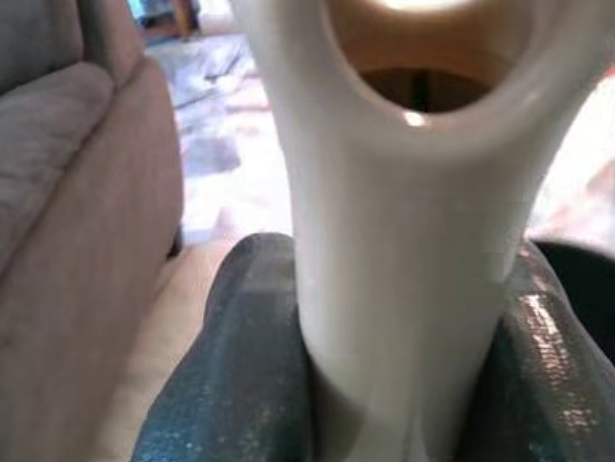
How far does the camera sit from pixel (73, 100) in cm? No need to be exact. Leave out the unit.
99
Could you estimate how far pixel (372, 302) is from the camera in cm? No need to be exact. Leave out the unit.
6
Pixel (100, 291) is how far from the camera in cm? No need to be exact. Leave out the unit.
97
